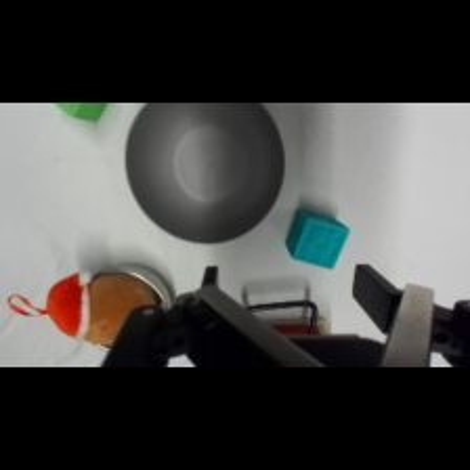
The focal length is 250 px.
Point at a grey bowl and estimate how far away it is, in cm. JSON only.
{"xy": [202, 173], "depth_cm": 33.4}
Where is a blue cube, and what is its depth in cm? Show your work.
Pixel: (317, 240)
Edge pixels: (309, 264), (325, 218)
Size in pixels = sqrt((325 - 309)**2 + (264 - 218)**2) = 49 px
True size ~ 5.9 cm
Depth = focal length * true size / size in pixels = 250 * 5.9 / 49 = 30.1 cm
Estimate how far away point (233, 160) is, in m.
0.330
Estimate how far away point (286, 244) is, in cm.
35.3
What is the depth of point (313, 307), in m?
0.342
